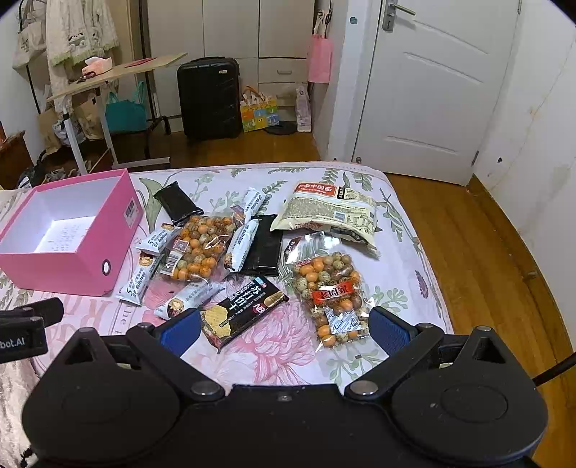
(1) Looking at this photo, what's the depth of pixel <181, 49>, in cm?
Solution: 126.7
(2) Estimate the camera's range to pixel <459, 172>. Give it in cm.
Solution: 142.3
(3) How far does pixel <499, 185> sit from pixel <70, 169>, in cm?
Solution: 274.4
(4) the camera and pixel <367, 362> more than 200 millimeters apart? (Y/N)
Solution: Y
